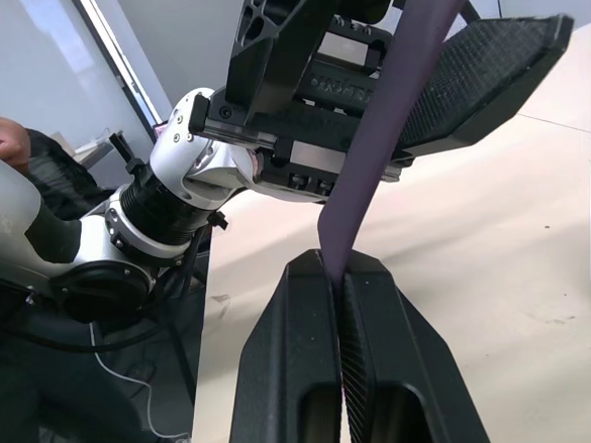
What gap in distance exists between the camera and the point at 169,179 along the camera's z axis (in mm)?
250

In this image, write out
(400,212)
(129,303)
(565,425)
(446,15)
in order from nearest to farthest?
(446,15), (565,425), (129,303), (400,212)

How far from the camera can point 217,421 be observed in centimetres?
25.6

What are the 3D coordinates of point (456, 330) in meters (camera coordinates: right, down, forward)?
(0.099, 0.067, 0.246)

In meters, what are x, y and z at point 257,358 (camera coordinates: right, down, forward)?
(-0.006, 0.022, 0.064)

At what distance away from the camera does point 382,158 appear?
2.70 inches

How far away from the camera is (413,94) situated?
2.50 inches

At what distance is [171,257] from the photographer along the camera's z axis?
0.947ft

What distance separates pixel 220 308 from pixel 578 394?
264mm

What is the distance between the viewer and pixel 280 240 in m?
0.418

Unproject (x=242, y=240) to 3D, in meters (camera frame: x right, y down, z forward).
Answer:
(-0.059, 0.022, 0.449)

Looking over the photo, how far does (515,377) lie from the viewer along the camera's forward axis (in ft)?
0.679

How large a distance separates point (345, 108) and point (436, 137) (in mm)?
57

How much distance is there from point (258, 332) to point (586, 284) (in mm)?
248

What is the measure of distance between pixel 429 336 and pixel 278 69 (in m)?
0.078

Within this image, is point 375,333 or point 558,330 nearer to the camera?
point 375,333

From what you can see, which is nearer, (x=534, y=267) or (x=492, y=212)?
(x=534, y=267)

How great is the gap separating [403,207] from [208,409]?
24.6 centimetres

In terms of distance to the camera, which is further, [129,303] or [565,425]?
[129,303]

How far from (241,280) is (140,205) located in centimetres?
14.6

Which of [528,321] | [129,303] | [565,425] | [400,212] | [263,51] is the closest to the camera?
[263,51]

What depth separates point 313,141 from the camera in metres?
0.141

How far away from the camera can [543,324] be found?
226mm
